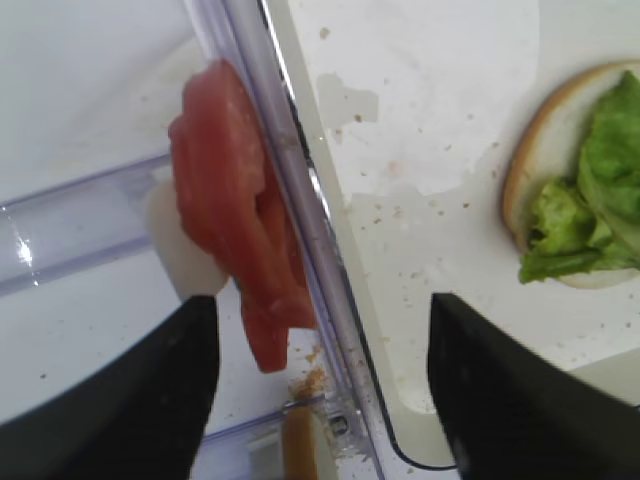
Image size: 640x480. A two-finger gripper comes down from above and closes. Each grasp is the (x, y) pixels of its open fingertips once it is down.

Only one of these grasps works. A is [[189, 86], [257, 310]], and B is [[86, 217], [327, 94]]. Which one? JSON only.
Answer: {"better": "B", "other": "too_narrow"}

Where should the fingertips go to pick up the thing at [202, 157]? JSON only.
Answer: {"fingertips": [[148, 251], [317, 195]]}

